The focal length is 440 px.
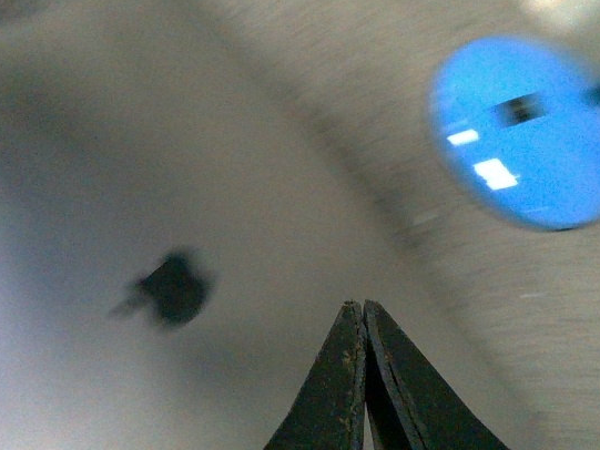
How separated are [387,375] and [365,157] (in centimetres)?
15.9

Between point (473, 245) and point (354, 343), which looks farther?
point (473, 245)

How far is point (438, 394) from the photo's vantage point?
70 millimetres

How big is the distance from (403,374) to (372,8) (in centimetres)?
24.6

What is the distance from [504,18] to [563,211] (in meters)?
0.138

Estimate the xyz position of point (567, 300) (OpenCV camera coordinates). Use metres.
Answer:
(0.140, 0.040, 0.226)

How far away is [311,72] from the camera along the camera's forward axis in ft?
0.764

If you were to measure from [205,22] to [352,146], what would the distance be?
0.325 ft

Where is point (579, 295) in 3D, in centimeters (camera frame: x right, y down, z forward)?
(14.8, 3.8, 22.9)

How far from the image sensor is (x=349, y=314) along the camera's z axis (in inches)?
3.63

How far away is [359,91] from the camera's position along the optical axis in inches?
9.48

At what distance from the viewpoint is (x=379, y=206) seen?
0.216m

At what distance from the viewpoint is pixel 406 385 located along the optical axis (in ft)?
0.237

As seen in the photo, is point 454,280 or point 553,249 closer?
point 454,280

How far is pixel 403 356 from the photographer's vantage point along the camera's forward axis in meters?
0.079

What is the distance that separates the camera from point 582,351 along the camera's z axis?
21.8cm

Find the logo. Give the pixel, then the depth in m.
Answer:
(173, 288), 0.169 m

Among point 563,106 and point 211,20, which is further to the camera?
point 563,106
